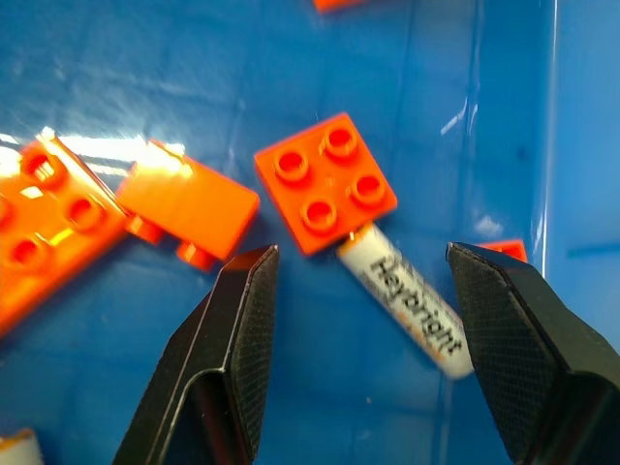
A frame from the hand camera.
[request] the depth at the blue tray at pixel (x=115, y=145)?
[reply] 114mm
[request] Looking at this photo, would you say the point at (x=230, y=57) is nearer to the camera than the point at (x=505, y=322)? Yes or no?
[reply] no
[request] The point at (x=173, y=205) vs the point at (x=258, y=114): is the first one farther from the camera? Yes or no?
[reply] no
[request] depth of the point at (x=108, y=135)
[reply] 114mm
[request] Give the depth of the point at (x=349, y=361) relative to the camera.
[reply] 109mm
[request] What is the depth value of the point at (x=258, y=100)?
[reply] 124mm
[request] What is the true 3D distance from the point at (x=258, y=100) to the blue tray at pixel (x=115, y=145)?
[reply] 46mm
